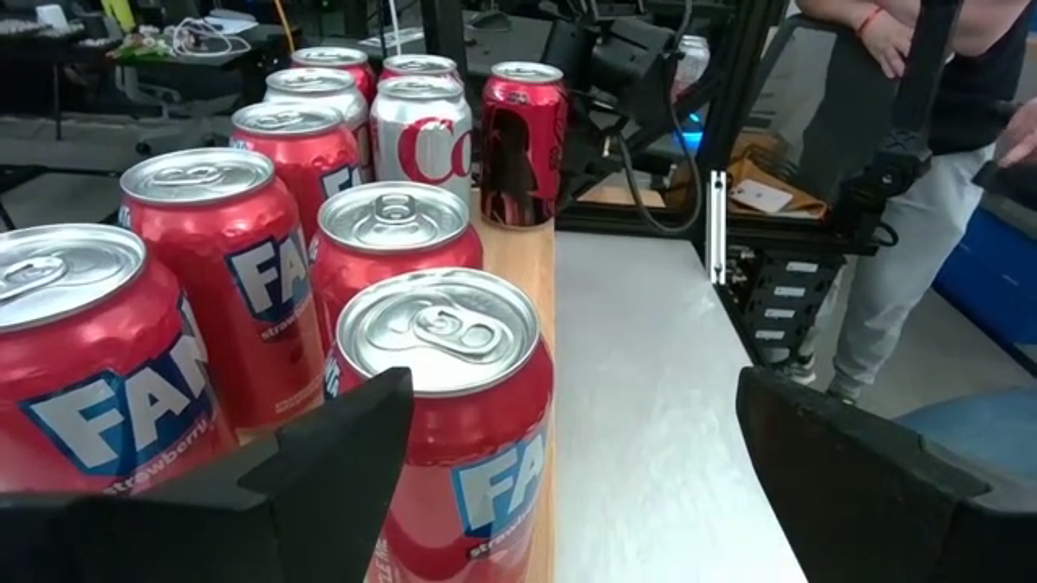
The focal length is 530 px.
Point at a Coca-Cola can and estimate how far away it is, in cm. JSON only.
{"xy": [418, 110], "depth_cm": 31.9}
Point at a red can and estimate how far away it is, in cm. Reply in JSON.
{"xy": [524, 91], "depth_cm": 37.7}
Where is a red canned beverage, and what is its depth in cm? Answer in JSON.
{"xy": [114, 423], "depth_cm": 15.0}
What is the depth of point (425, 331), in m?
0.139
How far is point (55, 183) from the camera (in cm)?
273.1
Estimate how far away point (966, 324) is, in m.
2.333
